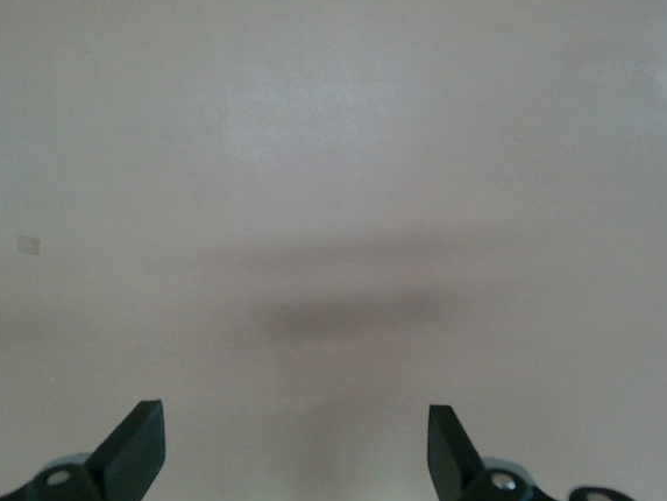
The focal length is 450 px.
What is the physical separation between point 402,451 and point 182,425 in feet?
1.05

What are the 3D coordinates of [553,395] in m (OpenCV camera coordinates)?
(0.314, 0.207, 0.641)

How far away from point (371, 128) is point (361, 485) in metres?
0.51

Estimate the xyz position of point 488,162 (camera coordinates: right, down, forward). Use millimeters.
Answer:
(200, -113, 581)

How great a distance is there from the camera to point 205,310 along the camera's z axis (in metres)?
0.61

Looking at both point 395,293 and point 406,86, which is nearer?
point 406,86

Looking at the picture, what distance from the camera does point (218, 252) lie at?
1.961ft

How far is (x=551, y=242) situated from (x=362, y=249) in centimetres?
25.2

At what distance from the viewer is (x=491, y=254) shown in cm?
60.3

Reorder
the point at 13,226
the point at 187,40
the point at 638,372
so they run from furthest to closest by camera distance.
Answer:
the point at 638,372 → the point at 13,226 → the point at 187,40

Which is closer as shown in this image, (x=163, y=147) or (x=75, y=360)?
(x=163, y=147)

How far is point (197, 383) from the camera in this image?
2.074 feet

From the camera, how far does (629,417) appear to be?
0.65m

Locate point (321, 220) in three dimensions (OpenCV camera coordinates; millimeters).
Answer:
(-15, -39, 592)

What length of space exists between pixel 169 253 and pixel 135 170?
11.5 cm

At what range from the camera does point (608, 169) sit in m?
0.58

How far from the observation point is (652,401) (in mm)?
645

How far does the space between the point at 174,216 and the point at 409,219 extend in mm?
308

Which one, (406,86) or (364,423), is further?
(364,423)

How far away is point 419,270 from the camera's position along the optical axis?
0.61 m

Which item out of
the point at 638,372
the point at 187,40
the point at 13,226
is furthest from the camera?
the point at 638,372

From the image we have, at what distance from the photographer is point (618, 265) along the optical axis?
608 millimetres

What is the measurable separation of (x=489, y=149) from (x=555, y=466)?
473 millimetres
